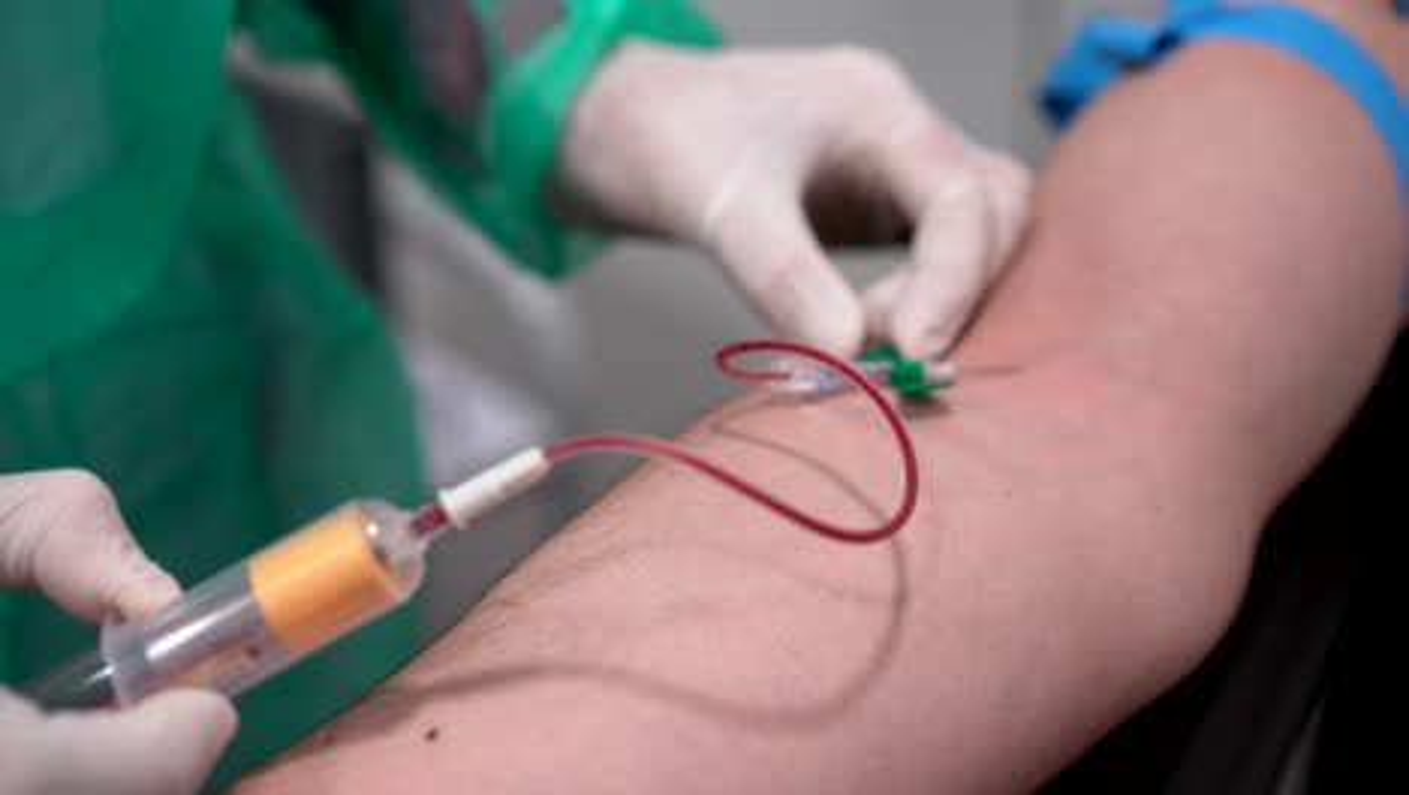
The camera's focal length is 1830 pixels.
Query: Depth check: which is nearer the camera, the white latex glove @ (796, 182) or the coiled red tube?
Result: the coiled red tube
